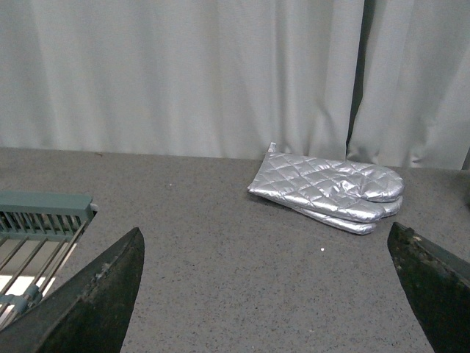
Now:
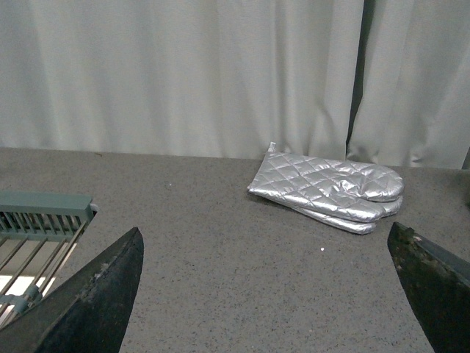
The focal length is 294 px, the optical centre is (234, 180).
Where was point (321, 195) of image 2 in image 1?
[321, 195]
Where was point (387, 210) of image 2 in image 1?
[387, 211]
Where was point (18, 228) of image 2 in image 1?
[18, 228]
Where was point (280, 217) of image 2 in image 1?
[281, 217]
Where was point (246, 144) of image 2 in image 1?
[246, 144]
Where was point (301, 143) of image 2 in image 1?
[301, 144]
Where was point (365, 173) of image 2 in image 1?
[365, 174]
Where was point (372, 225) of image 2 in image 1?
[372, 225]
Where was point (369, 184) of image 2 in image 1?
[369, 184]
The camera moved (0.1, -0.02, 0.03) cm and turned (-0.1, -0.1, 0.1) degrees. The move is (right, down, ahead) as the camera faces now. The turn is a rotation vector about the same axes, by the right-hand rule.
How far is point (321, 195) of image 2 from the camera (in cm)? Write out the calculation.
Match in image 1: (321, 195)
Lens distortion: small
Corrected for the turn = (321, 195) rotated by (0.1, 0.1, -0.1) degrees = (322, 194)
Shift in x = 322 - 321 = 1 px, too small to triangulate
Depth: about 49.4 cm
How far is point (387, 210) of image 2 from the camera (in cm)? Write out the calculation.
Match in image 1: (387, 211)
Lens distortion: small
Corrected for the turn = (387, 211) rotated by (0.1, 0.1, -0.1) degrees = (388, 210)
Shift in x = 388 - 387 = 1 px, too small to triangulate
Depth: about 48.6 cm
